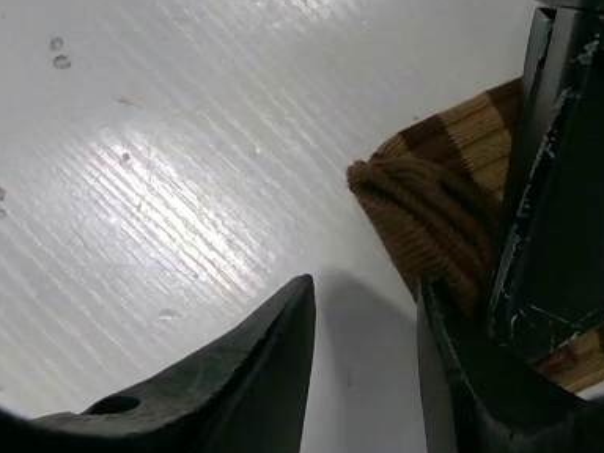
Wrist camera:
If I'm looking through this camera, how far away is point (534, 202)?
About 11.8cm
Would you say point (52, 162) sits under 20cm away from the camera?
Yes
What distance is point (7, 397) from the camera at?
About 17.4cm
10cm: is point (117, 169) farther than that from the camera?
Yes
